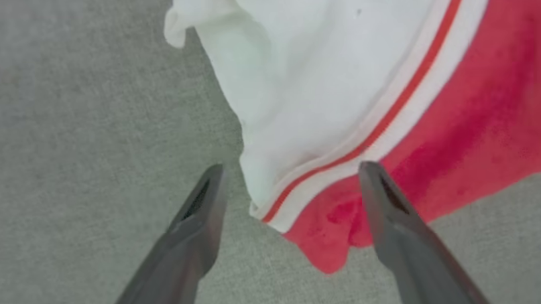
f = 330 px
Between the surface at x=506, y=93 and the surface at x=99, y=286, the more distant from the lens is the surface at x=99, y=286.
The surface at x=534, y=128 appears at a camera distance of 129 millimetres.
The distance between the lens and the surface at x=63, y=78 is 147 millimetres.
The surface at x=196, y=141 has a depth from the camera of 149 millimetres.
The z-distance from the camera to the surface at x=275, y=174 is 134 millimetres.
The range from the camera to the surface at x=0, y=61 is 147 millimetres.
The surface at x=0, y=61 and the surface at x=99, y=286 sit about 113 millimetres from each other.
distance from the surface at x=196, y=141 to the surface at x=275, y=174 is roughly 40 millimetres
